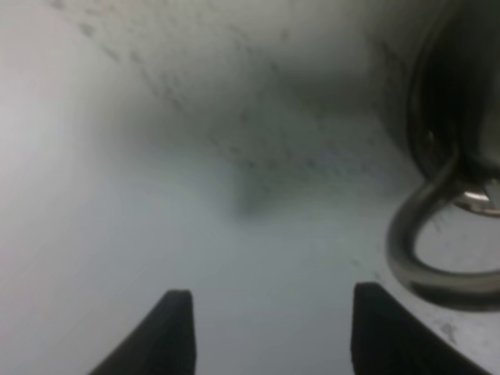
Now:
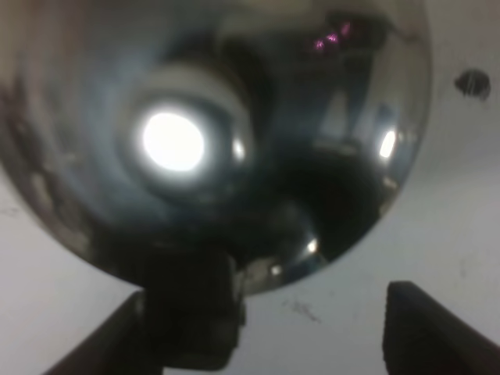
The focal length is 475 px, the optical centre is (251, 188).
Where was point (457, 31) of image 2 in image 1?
out of view
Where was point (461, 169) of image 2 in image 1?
out of view
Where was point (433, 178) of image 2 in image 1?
out of view
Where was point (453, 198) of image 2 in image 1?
out of view
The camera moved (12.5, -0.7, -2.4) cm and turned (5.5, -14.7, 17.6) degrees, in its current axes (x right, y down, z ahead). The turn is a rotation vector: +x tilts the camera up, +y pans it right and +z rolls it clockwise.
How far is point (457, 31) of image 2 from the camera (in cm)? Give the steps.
In image 1: out of view, so can't triangulate
Depth ≈ 15.9 cm
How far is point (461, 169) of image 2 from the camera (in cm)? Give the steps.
In image 1: out of view, so can't triangulate
Depth ≈ 17.5 cm
